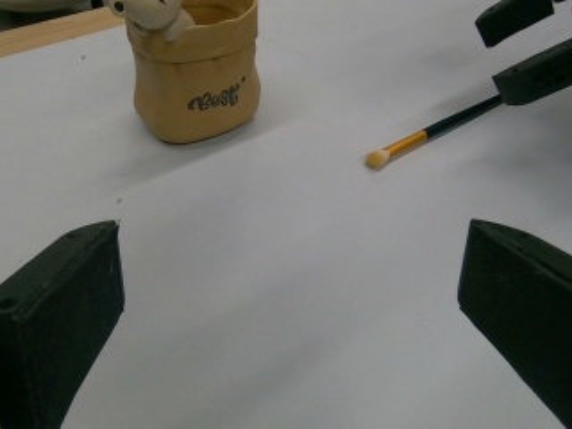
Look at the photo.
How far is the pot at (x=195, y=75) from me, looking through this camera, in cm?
It's 21.9 centimeters away.
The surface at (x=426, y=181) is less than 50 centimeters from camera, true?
yes
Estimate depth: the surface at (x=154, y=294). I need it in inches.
Roughly 7.5 inches from the viewpoint.
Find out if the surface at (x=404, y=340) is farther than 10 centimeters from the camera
yes
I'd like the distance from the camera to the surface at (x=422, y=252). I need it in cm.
21.6 centimeters.
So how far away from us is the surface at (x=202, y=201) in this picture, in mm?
229 millimeters.
